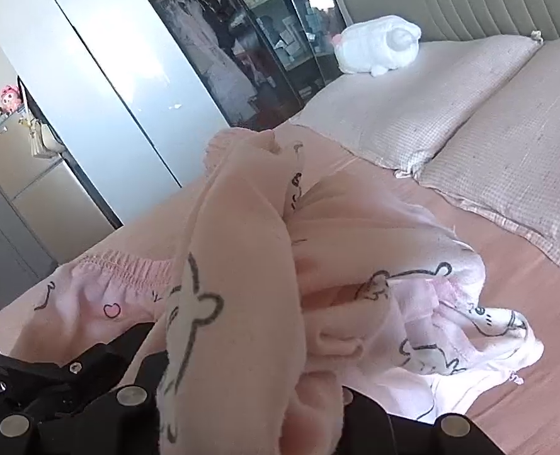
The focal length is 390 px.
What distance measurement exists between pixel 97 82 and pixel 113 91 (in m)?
0.093

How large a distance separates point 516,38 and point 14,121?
2137 mm

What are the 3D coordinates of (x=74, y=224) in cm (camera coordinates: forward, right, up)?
(195.0, -113.3, 1.2)

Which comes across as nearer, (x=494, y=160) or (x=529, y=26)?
(x=494, y=160)

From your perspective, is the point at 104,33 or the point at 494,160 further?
the point at 104,33

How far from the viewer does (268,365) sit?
0.228ft

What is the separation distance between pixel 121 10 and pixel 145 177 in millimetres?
866

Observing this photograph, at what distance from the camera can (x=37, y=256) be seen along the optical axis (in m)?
2.368

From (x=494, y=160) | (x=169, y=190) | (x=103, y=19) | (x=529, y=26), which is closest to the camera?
(x=494, y=160)

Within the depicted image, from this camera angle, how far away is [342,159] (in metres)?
0.786

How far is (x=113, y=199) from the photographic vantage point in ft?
6.243

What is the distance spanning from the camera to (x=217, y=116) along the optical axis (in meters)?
1.876

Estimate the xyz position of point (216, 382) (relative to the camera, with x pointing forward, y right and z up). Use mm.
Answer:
(66, -11, -28)

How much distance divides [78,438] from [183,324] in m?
0.034

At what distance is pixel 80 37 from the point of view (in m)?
1.535

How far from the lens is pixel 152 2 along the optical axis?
1615 millimetres

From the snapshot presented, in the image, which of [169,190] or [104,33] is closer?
[104,33]

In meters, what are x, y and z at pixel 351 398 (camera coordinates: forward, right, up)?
(0.084, 0.018, -0.040)

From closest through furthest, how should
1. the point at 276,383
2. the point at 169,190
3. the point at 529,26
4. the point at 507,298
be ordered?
the point at 276,383, the point at 507,298, the point at 529,26, the point at 169,190

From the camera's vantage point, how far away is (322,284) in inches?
3.86

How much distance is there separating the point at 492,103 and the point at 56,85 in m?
1.845

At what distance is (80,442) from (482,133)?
0.565 meters

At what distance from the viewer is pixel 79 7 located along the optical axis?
1476 mm
